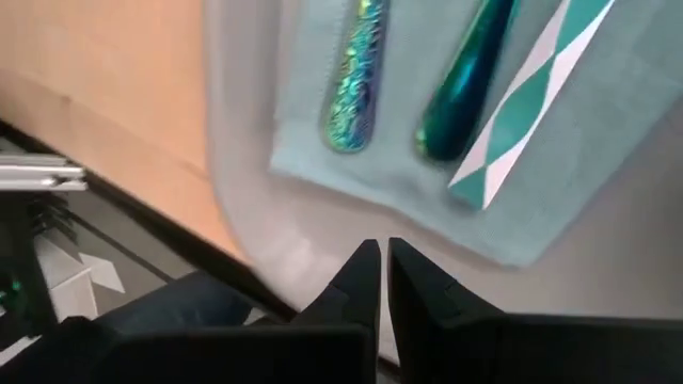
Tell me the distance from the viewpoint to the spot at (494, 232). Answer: roughly 12.7 centimetres
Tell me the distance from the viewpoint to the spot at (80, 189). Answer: roughly 26.0 centimetres
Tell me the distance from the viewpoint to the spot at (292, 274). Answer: roughly 18.9 centimetres
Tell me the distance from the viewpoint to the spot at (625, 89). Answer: roughly 9.3 centimetres
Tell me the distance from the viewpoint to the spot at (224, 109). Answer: roughly 16.7 centimetres
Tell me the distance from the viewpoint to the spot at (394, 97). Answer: roughly 12.3 centimetres
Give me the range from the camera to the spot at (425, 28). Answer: roughly 10.9 centimetres
